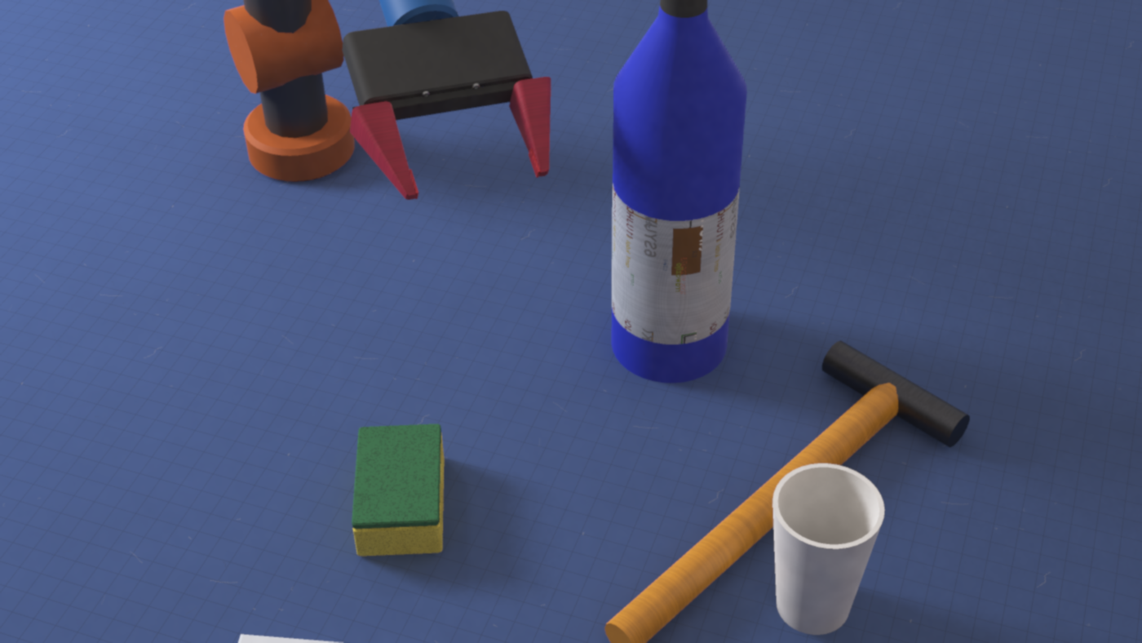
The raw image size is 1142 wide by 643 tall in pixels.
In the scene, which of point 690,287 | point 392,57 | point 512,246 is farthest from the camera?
point 512,246

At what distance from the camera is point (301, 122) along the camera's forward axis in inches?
51.62

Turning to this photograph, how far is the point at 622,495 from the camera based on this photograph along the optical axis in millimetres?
1071

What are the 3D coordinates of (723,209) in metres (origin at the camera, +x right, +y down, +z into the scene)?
(0.104, -0.076, 1.053)

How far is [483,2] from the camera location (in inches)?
60.64

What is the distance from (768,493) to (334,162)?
0.511 meters

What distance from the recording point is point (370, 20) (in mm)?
1518

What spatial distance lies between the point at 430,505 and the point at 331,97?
0.481 m

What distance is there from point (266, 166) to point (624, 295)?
382 millimetres

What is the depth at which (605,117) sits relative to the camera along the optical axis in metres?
1.395

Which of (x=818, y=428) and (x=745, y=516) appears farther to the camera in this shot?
(x=818, y=428)

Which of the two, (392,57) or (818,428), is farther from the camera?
(818,428)

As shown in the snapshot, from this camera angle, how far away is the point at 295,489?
107.9 cm

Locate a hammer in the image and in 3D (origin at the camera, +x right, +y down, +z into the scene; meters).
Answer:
(757,509), at (0.123, 0.125, 1.028)

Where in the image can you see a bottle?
(675, 197)

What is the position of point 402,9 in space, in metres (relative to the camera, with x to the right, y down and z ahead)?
(-0.111, -0.205, 1.022)

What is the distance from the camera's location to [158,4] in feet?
5.067

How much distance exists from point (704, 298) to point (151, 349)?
1.393 feet

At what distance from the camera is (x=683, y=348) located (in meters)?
1.127
